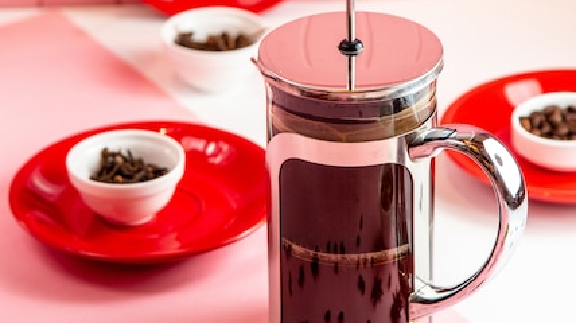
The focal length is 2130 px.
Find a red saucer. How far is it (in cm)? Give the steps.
Position in the image: (176, 226)
Opposite edges: (15, 216), (265, 189)
Apparent size = √((265 - 15)² + (216 - 189)²) = 251 px
True size ≈ 13.5 cm
Depth = focal length × true size / apparent size = 2130 × 13.5 / 251 = 114.6 cm
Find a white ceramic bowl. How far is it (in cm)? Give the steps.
Position in the image: (127, 194)
Opposite edges: (67, 176), (183, 171)
Apparent size = √((183 - 67)² + (176 - 171)²) = 116 px
True size ≈ 6.0 cm
Depth = focal length × true size / apparent size = 2130 × 6.0 / 116 = 110.2 cm
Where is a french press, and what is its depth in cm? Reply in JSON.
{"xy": [362, 181], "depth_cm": 96.6}
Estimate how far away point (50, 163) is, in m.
1.167
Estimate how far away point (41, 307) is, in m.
1.068
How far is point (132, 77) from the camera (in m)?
1.339
